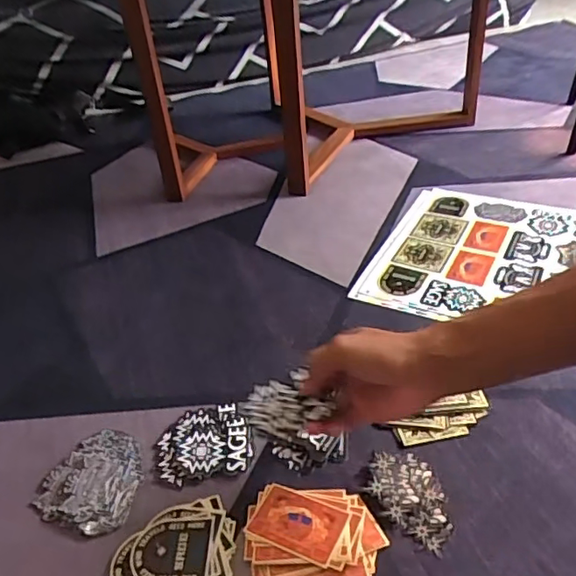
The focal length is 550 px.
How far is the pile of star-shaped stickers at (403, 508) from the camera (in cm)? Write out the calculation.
Endpoints: (365, 467), (453, 529)
True size ≈ 9.6 cm
Size in the image = √((453 - 365)² + (529 - 467)²) = 108 px
Depth = focal length × true size / size in the image = 550 × 9.6 / 108 = 48.9 cm
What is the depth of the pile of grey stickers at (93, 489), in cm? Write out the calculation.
Endpoints: (120, 431), (79, 533)
True size ≈ 10.8 cm
Size in the image = √((120 - 79)² + (533 - 431)²) = 110 px
Depth = focal length × true size / size in the image = 550 × 10.8 / 110 = 54.0 cm
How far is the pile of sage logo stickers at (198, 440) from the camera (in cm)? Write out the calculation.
Endpoints: (154, 457), (253, 435)
True size ≈ 10.4 cm
Size in the image = √((253 - 154)² + (457 - 435)²) = 101 px
Depth = focal length × true size / size in the image = 550 × 10.4 / 101 = 56.6 cm
